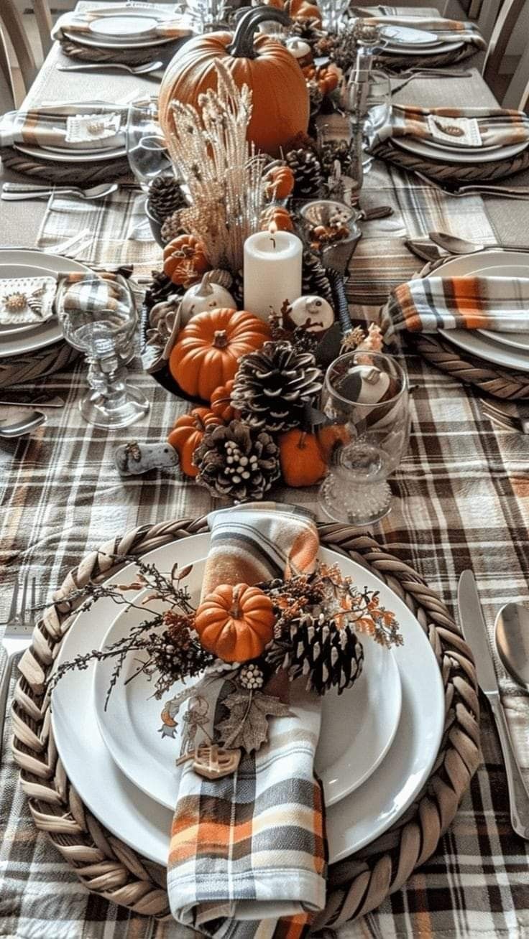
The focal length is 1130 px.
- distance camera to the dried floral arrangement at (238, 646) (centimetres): 80.8
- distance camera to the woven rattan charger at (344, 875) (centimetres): 77.5
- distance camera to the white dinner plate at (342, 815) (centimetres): 79.0
